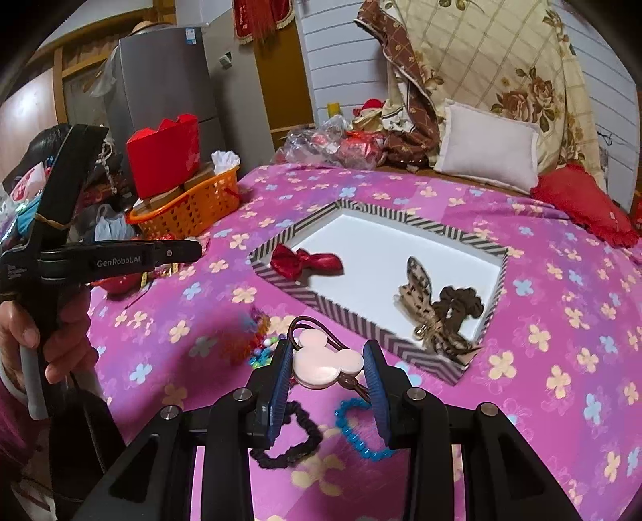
### Quick check: how far is the surface at 519,187 from the surface at 216,168?
A) 1.430 meters
B) 0.956 meters
B

### How far away does the surface at 216,168 sit from the point where this was shot?
A) 0.962 meters
B) 0.548 meters
B

### If I'm looking through this camera, how far away is the surface at 434,107?
A) 0.714 meters
B) 0.383 meters
A

